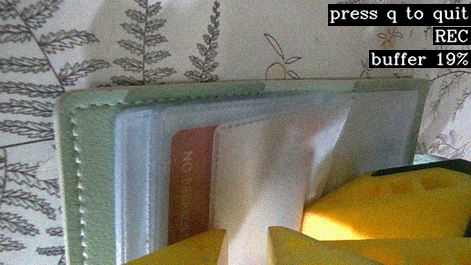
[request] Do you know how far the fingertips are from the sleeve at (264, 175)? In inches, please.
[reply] 0.8 inches
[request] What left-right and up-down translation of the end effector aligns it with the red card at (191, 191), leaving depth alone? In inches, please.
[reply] Left by 0.6 inches, up by 0.8 inches
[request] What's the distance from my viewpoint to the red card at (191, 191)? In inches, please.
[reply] 3.3 inches
